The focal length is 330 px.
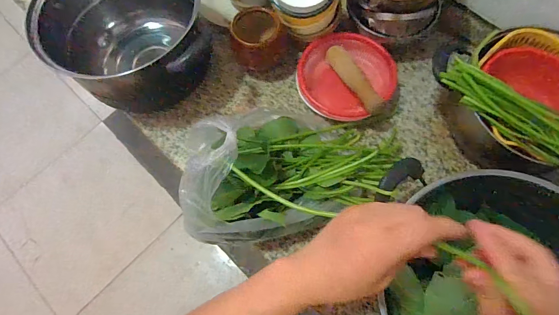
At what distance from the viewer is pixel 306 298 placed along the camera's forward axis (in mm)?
274

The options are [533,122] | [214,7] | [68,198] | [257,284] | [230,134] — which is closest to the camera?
[257,284]

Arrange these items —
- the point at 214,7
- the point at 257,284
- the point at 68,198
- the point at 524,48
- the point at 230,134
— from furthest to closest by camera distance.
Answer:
the point at 68,198
the point at 214,7
the point at 524,48
the point at 230,134
the point at 257,284

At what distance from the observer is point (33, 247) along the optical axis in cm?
141.0

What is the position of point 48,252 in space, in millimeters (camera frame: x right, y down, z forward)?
(-1013, 415, 1448)

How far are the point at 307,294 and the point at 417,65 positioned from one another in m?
0.563

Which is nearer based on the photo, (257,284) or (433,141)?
(257,284)

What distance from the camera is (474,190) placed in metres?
0.528

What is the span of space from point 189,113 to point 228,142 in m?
0.307

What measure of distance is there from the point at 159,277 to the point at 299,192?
1.077m

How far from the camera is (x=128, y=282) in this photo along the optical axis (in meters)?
1.373

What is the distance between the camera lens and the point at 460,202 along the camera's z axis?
1.751 ft

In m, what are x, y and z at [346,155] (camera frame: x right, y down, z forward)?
(0.110, -0.003, 0.540)

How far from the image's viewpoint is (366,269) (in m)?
0.254

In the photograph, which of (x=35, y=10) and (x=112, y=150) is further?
(x=112, y=150)

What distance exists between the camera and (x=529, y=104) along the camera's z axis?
1.494 feet

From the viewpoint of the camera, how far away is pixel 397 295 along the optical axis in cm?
43.5

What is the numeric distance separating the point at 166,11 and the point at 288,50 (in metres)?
0.272

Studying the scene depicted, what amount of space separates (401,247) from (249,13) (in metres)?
0.519

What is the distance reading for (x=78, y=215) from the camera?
1.529 m

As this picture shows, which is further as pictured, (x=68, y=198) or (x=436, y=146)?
(x=68, y=198)

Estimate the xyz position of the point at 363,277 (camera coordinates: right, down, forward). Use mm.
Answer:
(65, 93, 255)

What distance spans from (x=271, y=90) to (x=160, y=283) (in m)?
1.056
